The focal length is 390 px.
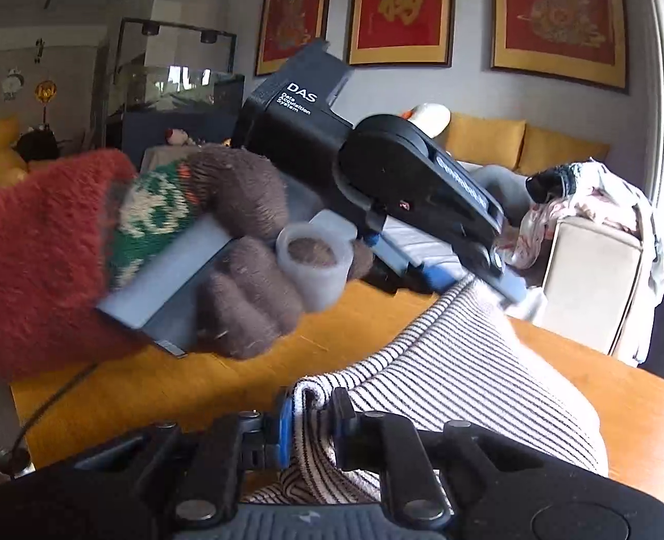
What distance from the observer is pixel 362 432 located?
0.313 feet

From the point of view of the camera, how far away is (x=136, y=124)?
2.182 meters

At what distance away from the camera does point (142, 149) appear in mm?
2253

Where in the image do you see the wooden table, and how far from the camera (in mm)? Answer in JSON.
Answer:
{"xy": [201, 368], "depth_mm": 300}

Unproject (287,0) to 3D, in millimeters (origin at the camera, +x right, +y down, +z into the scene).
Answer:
(-289, -2005, 2342)

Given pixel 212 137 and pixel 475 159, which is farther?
pixel 212 137

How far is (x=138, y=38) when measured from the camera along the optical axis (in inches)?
86.62

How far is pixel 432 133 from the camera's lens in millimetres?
1667

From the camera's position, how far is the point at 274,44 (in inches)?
98.38

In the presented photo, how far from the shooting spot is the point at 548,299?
2.836 feet

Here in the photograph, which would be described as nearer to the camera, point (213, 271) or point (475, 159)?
point (213, 271)

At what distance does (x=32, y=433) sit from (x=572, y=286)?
1.018m

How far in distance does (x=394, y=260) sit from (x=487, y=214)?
81 millimetres

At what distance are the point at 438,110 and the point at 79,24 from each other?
469.8cm

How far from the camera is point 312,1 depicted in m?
2.207

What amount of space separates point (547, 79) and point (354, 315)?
1.680m

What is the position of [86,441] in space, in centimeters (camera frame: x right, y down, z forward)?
(-16.0, 10.9, 19.7)

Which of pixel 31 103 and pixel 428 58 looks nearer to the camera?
pixel 428 58
